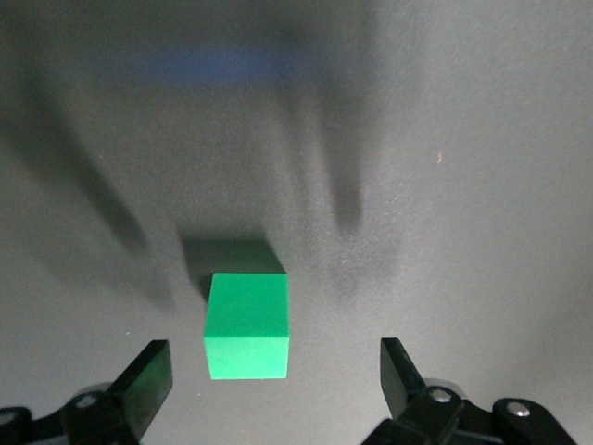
EE-frame delta to the green cube - left 0.011 m, up 0.021 m, back 0.014 m
